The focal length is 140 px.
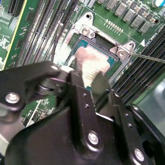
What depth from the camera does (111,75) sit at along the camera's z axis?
0.560ft

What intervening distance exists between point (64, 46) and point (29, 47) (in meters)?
0.04

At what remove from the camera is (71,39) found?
0.15 metres

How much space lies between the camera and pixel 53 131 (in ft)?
0.22

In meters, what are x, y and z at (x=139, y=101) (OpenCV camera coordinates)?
(0.080, 0.027, 0.192)

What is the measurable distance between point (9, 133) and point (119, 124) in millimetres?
64

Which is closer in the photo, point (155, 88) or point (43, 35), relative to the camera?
point (43, 35)

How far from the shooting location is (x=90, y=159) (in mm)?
62

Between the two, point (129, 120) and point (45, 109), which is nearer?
point (129, 120)

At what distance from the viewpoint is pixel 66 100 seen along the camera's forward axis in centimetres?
9.9

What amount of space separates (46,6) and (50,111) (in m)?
0.14

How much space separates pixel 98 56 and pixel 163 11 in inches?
3.01

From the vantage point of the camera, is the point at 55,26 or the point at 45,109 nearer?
the point at 55,26

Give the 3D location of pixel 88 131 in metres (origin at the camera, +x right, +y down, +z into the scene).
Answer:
(0.003, 0.024, 0.067)

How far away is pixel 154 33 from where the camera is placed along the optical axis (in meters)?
0.14

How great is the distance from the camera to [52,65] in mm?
113

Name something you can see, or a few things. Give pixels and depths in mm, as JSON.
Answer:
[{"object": "lever", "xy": [161, 60], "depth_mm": 115}]

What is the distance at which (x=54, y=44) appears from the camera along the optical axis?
0.15m
